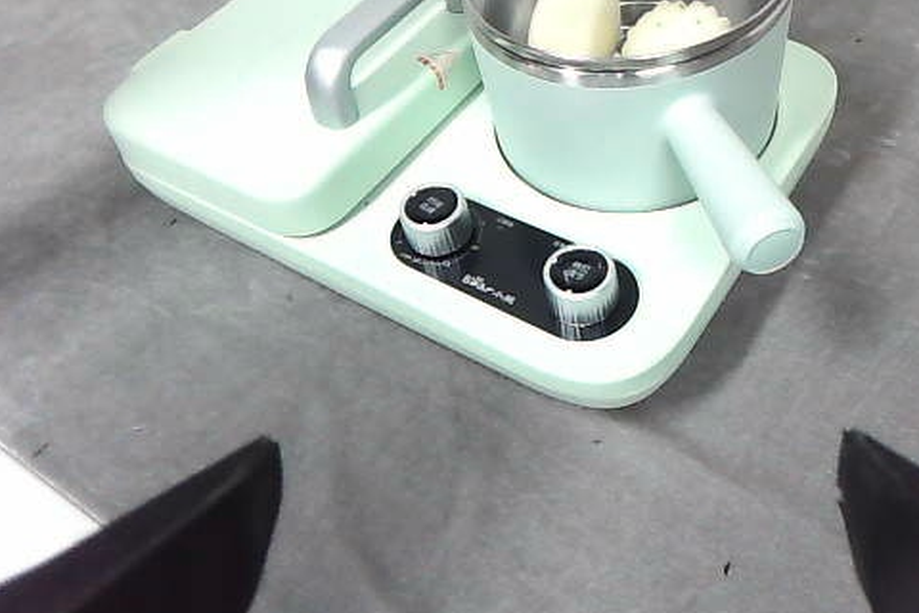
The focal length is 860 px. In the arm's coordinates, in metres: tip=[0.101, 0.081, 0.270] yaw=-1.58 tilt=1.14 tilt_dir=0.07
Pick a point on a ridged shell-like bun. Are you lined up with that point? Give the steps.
Ridged shell-like bun: pixel (676, 27)
Going straight down, the gripper lands: below the picture
Offset right in the picture ≈ 0.036 m
Offset up in the picture ≈ 0.303 m
Picture right, in the arm's axes = (cos(yaw), sin(yaw)) = (cos(-1.58), sin(-1.58)) = (-0.009, -1.000)
Picture up, in the arm's axes = (-sin(yaw), cos(yaw)) = (1.000, -0.009)
Move = offset right × picture right + offset up × picture up = 0.036 × (-0.009, -1.000) + 0.303 × (1.000, -0.009) = (0.303, -0.039) m
Goal = tip + move = (0.101, 0.081) + (0.303, -0.039) = (0.404, 0.042) m
Length of the move = √(0.303² + (-0.039)²) = 0.305 m
Lined up (within 0.02 m)? 0.305 ≥ 0.02, so no
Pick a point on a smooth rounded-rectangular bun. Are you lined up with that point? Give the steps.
Smooth rounded-rectangular bun: pixel (577, 18)
Going straight down, the gripper lands: below the picture
Offset right in the picture ≈ -0.011 m
Offset up in the picture ≈ 0.318 m
Picture right, in the arm's axes = (cos(yaw), sin(yaw)) = (cos(-1.58), sin(-1.58)) = (-0.009, -1.000)
Picture up, in the arm's axes = (-sin(yaw), cos(yaw)) = (1.000, -0.009)
Move = offset right × picture right + offset up × picture up = -0.011 × (-0.009, -1.000) + 0.318 × (1.000, -0.009) = (0.318, 0.008) m
Goal = tip + move = (0.101, 0.081) + (0.318, 0.008) = (0.419, 0.089) m
Length of the move = √(0.318² + 0.008²) = 0.318 m
Lined up (within 0.02 m)? 0.318 ≥ 0.02, so no
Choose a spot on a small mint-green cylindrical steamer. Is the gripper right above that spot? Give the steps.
Small mint-green cylindrical steamer: pixel (630, 68)
Going straight down, the gripper lands: below the picture
Offset right in the picture ≈ 0.013 m
Offset up in the picture ≈ 0.242 m
Picture right, in the arm's axes = (cos(yaw), sin(yaw)) = (cos(-1.58), sin(-1.58)) = (-0.009, -1.000)
Picture up, in the arm's axes = (-sin(yaw), cos(yaw)) = (1.000, -0.009)
Move = offset right × picture right + offset up × picture up = 0.013 × (-0.009, -1.000) + 0.242 × (1.000, -0.009) = (0.242, -0.015) m
Goal = tip + move = (0.101, 0.081) + (0.242, -0.015) = (0.343, 0.066) m
Length of the move = √(0.242² + (-0.015)²) = 0.242 m
Lined up (within 0.02 m)? 0.242 ≥ 0.02, so no
